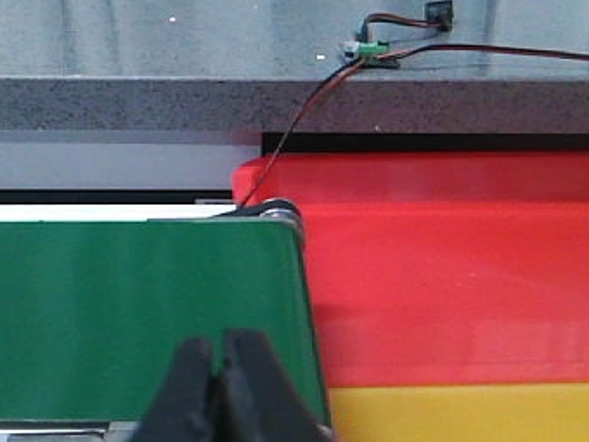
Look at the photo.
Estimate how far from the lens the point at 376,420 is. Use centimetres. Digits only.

37.9

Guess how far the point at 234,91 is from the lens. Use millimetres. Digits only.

556

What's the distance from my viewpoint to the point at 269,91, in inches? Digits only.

22.0

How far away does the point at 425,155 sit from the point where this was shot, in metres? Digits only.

0.596

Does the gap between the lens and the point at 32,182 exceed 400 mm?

Yes

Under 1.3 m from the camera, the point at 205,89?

Yes

